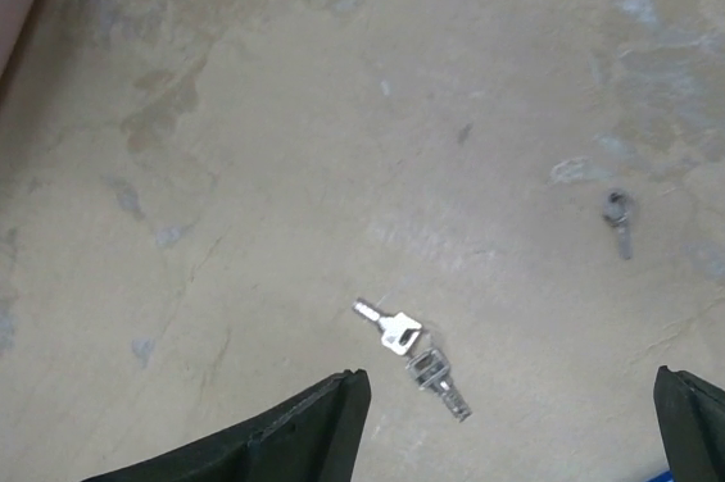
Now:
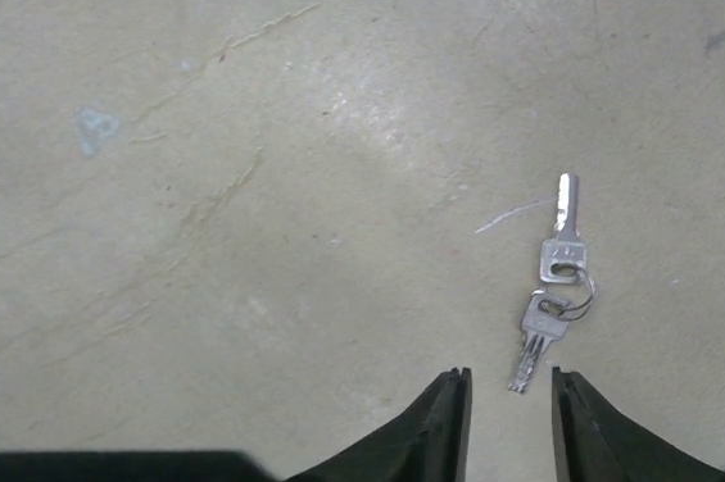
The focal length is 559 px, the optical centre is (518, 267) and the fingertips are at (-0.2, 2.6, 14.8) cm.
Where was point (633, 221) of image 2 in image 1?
[458, 273]
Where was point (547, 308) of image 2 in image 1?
[420, 363]
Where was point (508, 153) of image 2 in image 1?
[365, 264]
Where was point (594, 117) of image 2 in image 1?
[407, 217]
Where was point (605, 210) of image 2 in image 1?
[438, 274]
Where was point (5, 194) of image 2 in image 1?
[111, 406]
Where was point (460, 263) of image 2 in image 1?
[363, 347]
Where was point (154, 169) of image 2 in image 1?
[178, 360]
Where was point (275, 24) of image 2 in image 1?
[213, 246]
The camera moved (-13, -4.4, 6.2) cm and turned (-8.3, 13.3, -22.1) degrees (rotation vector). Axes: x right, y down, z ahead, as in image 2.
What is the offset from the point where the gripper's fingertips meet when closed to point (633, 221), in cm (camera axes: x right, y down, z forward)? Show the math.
In image 1: (458, 273)
Lens distortion: small
Without the rotation = (458, 273) rotated by (8.3, -13.3, 22.1) degrees = (341, 141)
Disparity in x = 341 - 633 = -292 px
Pixels from centre = 341 - 518 = -177 px
Depth = (focal length × move right - pixels from centre × move ahead) / disparity = (559 × (-13) - (-177) × 6.2) / (-292) = (-7267 - (-1097.4)) / (-292) = -6169.6 / (-292) = 21.1 cm
Right of the camera = (x - centre x) × depth / focal length = (633 - 518) × 21.1 / 559 = 4.3 cm
Down from the camera = (y - centre y) × depth / focal length = (221 - 267) × 21.1 / 559 = -1.7 cm
Offset = (right, down, depth) - fingertips = (4.3, -1.7, 21.1) - (-0.2, 2.6, 14.8) = (4.5, -4.3, 6.3) cm
If I closed now, would that point be between the fingertips? no
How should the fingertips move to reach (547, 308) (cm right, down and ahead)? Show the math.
In image 1: (420, 363)
Lens distortion: small
Without the rotation = (420, 363) rotated by (8.3, -13.3, 22.1) degrees = (267, 214)
Disparity in x = 267 - 547 = -280 px
Pixels from centre = 267 - 518 = -251 px
Depth = (focal length × move right - pixels from centre × move ahead) / disparity = (559 × (-13) - (-251) × 6.2) / (-280) = (-7267 - (-1556.2)) / (-280) = -5710.8 / (-280) = 20.4 cm
Right of the camera = (x - centre x) × depth / focal length = (547 - 518) × 20.4 / 559 = 1.1 cm
Down from the camera = (y - centre y) × depth / focal length = (308 - 267) × 20.4 / 559 = 1.5 cm
Offset = (right, down, depth) - fingertips = (1.1, 1.5, 20.4) - (-0.2, 2.6, 14.8) = (1.3, -1.1, 5.6) cm
If I closed now, would that point be between the fingertips? no
